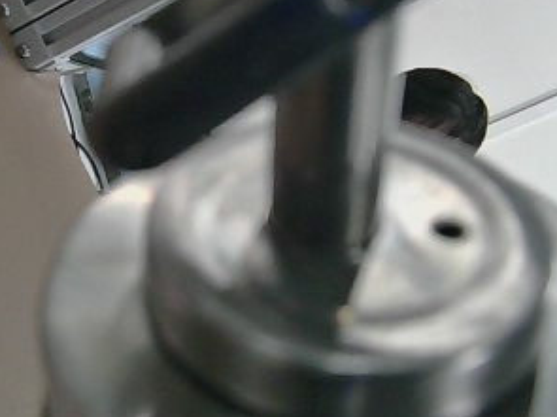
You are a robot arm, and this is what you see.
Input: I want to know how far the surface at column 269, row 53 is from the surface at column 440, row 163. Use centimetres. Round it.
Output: 4 cm
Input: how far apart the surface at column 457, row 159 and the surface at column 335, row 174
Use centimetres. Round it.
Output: 3 cm
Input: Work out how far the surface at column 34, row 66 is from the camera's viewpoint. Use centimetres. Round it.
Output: 61 cm
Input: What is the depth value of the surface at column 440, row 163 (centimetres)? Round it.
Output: 14 cm
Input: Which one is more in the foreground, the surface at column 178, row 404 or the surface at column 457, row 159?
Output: The surface at column 178, row 404
